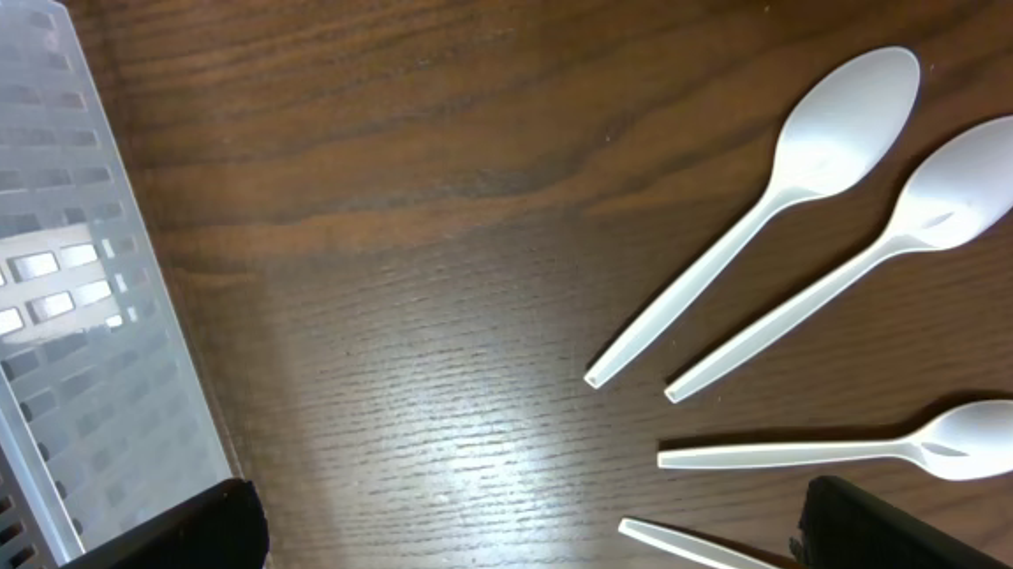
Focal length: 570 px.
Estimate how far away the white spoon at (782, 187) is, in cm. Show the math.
True size ≈ 16.8 cm
Opposite edges: (588, 382), (913, 57)
Size in pixels = √((913 - 588)² + (382 - 57)²) = 460 px
Depth = focal length × true size / size in pixels = 570 × 16.8 / 460 = 20.8 cm
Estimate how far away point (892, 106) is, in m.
0.203
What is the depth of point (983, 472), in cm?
24.1
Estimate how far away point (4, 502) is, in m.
0.261
